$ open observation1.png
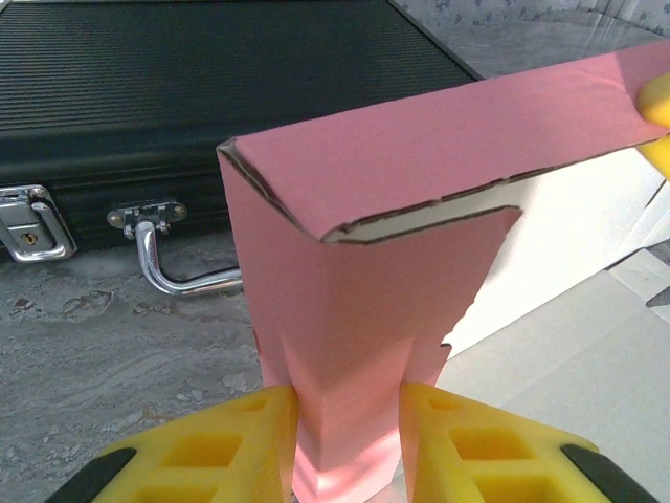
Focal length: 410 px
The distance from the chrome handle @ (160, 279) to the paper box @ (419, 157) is 15.8 cm.
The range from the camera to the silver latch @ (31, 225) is 17.9 cm.
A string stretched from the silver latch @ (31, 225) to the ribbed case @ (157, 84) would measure 9.2 cm.
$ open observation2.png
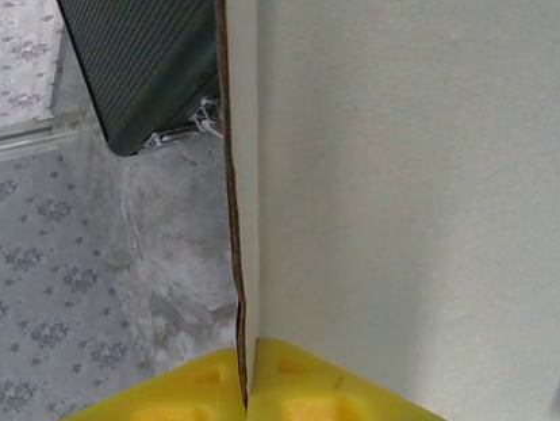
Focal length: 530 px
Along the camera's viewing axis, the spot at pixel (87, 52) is 37.7 cm out.
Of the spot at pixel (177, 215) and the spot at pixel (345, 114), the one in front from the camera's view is the spot at pixel (345, 114).
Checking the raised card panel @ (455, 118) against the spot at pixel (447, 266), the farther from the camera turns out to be the spot at pixel (447, 266).
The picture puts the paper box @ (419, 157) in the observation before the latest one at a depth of 6.6 cm.
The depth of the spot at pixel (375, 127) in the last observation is 11.4 cm.
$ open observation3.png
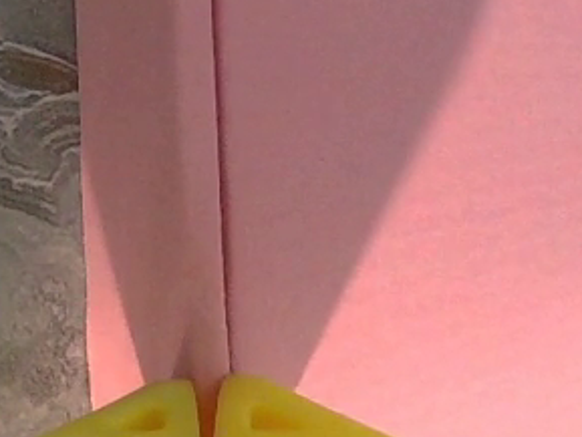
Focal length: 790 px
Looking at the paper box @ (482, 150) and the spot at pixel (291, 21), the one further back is the paper box @ (482, 150).
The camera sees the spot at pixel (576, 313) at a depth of 14.5 cm.
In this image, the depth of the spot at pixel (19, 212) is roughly 10.2 cm.
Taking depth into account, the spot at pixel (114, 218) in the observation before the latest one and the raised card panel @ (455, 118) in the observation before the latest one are 58.4 cm apart.
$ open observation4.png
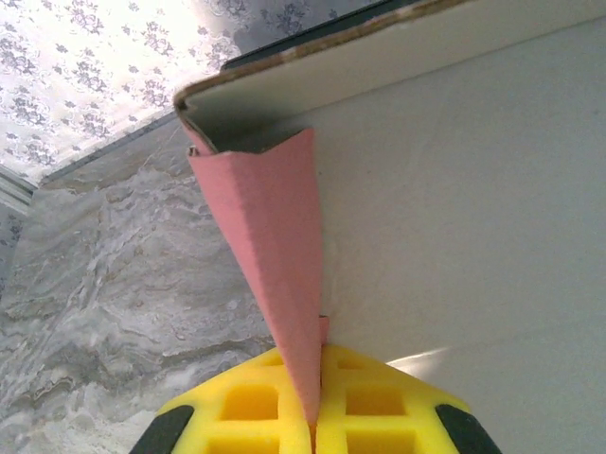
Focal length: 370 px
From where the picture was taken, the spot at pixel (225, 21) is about 50.5 cm away.
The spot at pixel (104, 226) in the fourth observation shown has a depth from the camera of 50.6 cm.
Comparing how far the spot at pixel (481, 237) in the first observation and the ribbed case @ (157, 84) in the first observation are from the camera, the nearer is the spot at pixel (481, 237) in the first observation.
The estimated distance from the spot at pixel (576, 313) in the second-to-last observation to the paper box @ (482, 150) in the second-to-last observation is 4.0 cm.
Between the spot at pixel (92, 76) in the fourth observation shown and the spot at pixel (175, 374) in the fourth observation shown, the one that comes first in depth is the spot at pixel (175, 374) in the fourth observation shown.
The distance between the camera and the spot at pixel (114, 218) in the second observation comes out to 65.3 cm.
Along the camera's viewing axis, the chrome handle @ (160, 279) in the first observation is 18.9 cm out.
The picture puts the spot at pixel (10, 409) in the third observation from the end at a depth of 66.7 cm.
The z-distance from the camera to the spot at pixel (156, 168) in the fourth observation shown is 52.7 cm.
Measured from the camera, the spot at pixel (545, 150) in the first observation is 7.4 cm away.
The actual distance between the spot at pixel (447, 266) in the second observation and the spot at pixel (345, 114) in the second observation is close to 5.9 cm.
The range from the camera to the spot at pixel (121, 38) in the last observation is 49.5 cm.
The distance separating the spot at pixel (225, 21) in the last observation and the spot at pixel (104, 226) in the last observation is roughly 32.7 cm.
